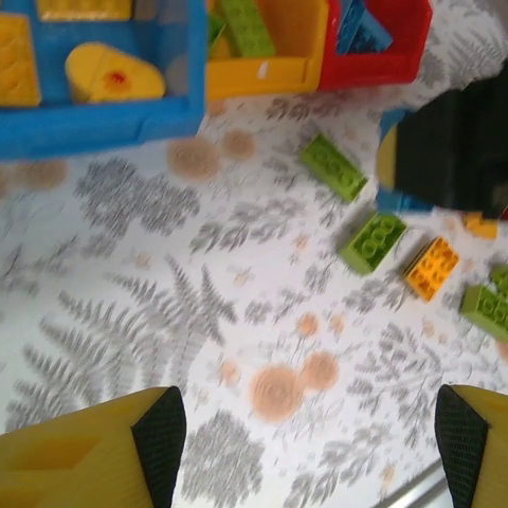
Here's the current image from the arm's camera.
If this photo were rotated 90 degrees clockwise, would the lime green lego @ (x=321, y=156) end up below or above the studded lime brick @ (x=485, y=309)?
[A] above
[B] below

[A] above

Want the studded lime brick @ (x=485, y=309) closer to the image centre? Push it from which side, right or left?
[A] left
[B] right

[B] right

